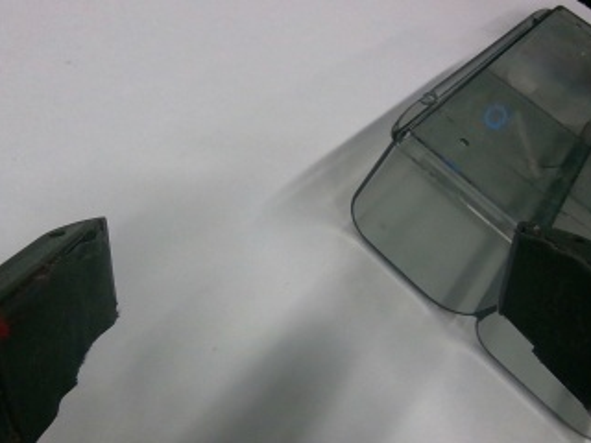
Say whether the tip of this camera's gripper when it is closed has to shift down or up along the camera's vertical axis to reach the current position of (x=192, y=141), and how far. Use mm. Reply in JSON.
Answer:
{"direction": "up", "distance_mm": 40}

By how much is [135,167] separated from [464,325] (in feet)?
0.450

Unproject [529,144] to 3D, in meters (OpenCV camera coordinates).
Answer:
(0.125, -0.041, 0.223)

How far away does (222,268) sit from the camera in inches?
5.33

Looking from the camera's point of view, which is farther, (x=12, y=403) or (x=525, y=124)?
(x=525, y=124)

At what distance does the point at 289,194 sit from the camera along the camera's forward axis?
6.35 inches

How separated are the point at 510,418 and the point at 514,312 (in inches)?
2.91

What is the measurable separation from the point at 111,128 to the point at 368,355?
0.126 metres

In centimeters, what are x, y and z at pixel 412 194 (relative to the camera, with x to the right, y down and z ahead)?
(5.1, -1.2, 17.9)

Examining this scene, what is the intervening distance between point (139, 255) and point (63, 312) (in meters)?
0.062

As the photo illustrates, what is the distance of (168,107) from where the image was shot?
6.51 inches

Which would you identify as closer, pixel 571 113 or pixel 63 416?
pixel 63 416

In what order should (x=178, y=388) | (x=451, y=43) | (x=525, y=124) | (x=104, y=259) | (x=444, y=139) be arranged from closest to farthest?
(x=104, y=259) < (x=178, y=388) < (x=444, y=139) < (x=525, y=124) < (x=451, y=43)

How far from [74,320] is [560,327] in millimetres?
91

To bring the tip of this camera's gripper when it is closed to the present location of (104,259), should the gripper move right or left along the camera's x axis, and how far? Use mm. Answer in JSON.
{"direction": "left", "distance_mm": 42}

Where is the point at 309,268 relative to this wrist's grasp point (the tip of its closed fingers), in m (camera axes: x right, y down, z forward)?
(0.003, 0.010, 0.032)

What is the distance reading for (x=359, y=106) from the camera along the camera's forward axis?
0.205m

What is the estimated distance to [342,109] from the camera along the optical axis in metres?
0.200

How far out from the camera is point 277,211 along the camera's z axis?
0.509 ft

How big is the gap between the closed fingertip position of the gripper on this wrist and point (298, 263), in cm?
3.3

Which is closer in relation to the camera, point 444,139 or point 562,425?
point 562,425

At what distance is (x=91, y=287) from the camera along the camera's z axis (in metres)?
0.077

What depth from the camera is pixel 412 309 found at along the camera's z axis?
0.496ft

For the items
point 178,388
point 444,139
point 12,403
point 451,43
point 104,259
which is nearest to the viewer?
point 12,403

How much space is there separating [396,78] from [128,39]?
0.469 ft

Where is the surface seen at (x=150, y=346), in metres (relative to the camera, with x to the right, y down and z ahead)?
(-0.043, 0.037, 0.115)

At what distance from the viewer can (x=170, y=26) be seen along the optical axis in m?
0.193
